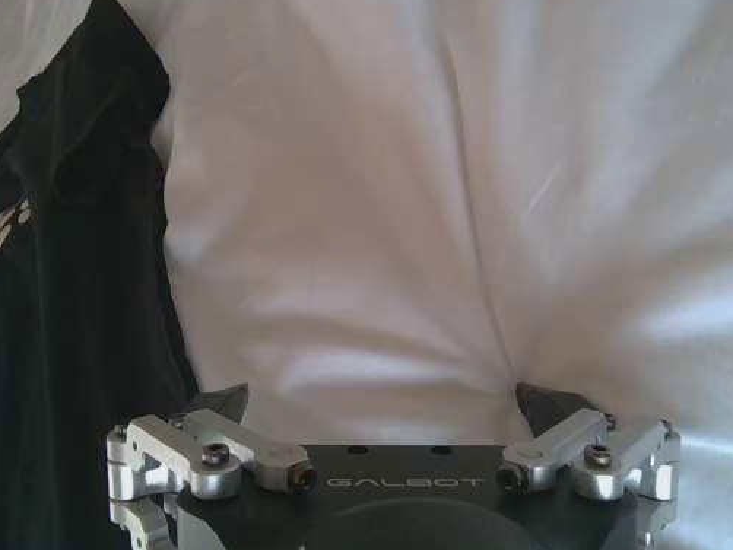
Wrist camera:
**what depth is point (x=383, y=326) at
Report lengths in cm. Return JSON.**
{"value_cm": 22.4}

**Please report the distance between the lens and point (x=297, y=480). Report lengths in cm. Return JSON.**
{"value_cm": 12.1}

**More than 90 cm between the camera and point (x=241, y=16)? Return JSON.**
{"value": false}

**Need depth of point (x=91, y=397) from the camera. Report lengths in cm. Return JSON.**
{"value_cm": 29.7}

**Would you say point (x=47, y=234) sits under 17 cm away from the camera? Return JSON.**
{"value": false}

